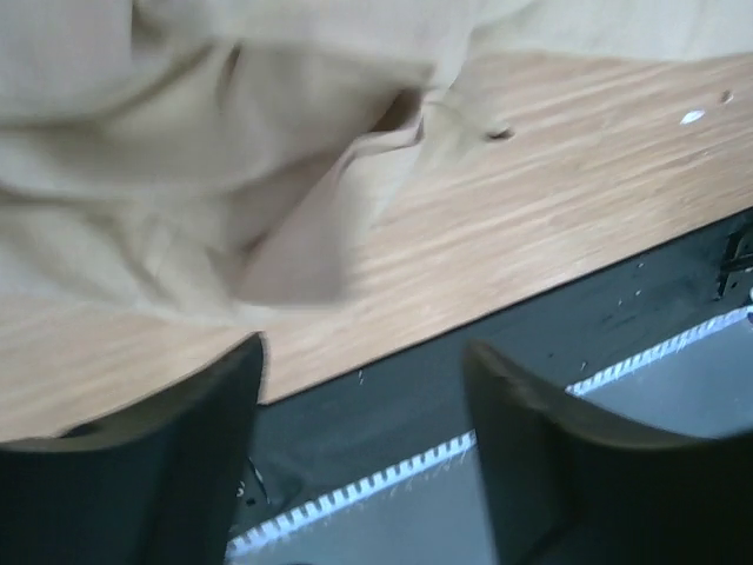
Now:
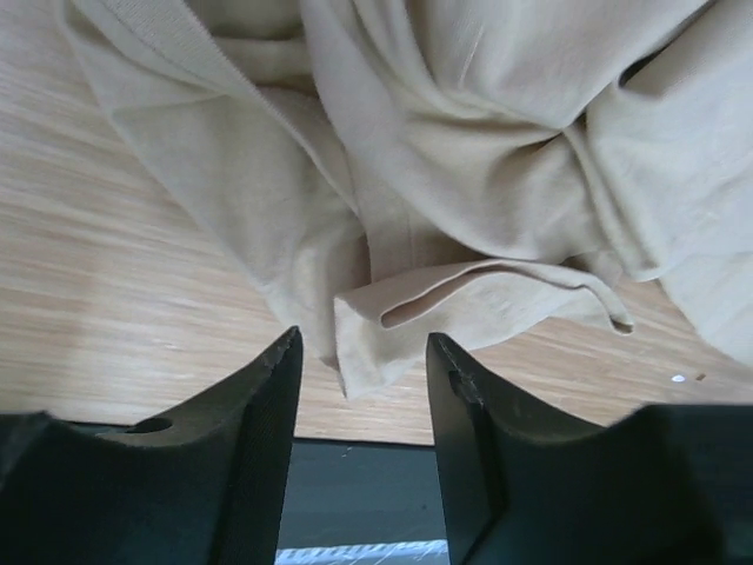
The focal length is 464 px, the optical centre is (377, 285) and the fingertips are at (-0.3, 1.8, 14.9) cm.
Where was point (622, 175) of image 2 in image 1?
[284, 30]
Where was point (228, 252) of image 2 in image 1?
[90, 302]
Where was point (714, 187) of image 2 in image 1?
out of view
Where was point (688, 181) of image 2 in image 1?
out of view
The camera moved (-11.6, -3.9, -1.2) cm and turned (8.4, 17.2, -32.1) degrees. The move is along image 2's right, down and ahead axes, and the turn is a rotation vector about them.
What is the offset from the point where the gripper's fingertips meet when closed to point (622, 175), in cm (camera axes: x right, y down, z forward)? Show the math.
Match in image 1: (284, 30)
Lens distortion: small
Without the rotation = (284, 30) rotated by (-8.4, -17.2, 32.1) degrees = (283, 51)
Shift in x = 283 - 622 = -339 px
Pixels from centre = 283 - 377 = -94 px
Depth = (focal length * move right - pixels from centre * move ahead) / shift = (464 * (-11.6) - (-94) * (-1.2)) / (-339) = (-5382.4 - 112.8) / (-339) = -5495.2 / (-339) = 16.2 cm
Right of the camera ~ 8.7 cm
Down from the camera ~ -3.9 cm
From the fingertips = (right, down, depth) - fingertips = (8.7, -3.9, 16.2) - (-0.3, 1.8, 14.9) = (9.0, -5.7, 1.3) cm
Between the fingers? no
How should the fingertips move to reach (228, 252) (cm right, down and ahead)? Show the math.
Match in image 1: (90, 302)
Lens distortion: small
Without the rotation = (90, 302) rotated by (-8.4, -17.2, 32.1) degrees = (-114, 138)
Shift in x = -114 - 228 = -342 px
Pixels from centre = -114 - 377 = -491 px
Depth = (focal length * move right - pixels from centre * move ahead) / shift = (464 * (-11.6) - (-491) * (-1.2)) / (-342) = (-5382.4 - 589.2) / (-342) = -5971.6 / (-342) = 17.5 cm
Right of the camera = (x - centre x) * depth / focal length = (228 - 377) * 17.5 / 464 = -5.6 cm
Down from the camera = (y - centre y) * depth / focal length = (252 - 285) * 17.5 / 464 = -1.2 cm
From the fingertips = (right, down, depth) - fingertips = (-5.6, -1.2, 17.5) - (-0.3, 1.8, 14.9) = (-5.3, -3.0, 2.6) cm
Between the fingers? no
